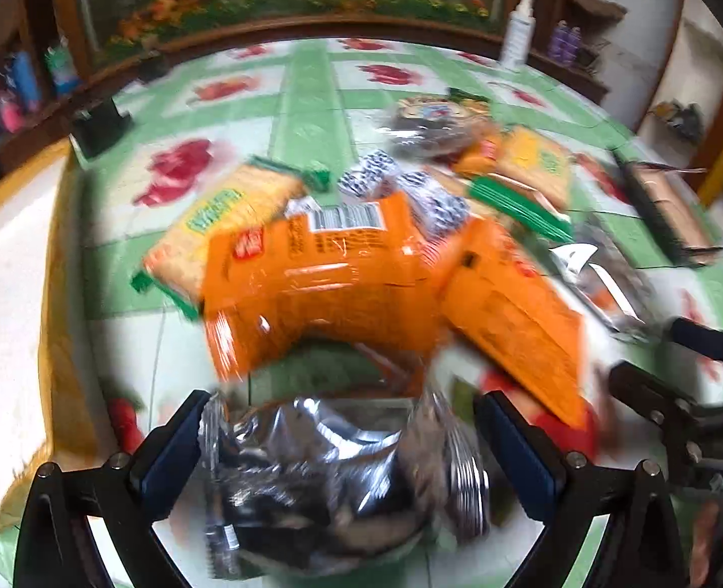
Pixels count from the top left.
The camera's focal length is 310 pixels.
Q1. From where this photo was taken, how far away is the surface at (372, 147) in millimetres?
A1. In this image, the depth of the surface at (372, 147) is roughly 211 millimeters.

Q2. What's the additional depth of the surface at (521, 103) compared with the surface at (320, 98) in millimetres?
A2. Subtracting the depth of the surface at (320, 98) from that of the surface at (521, 103) gives 56 millimeters.

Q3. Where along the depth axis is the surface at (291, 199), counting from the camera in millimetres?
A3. Measured from the camera, the surface at (291, 199) is 149 millimeters away.

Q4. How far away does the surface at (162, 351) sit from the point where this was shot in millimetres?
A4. The surface at (162, 351) has a depth from the camera of 119 millimeters.

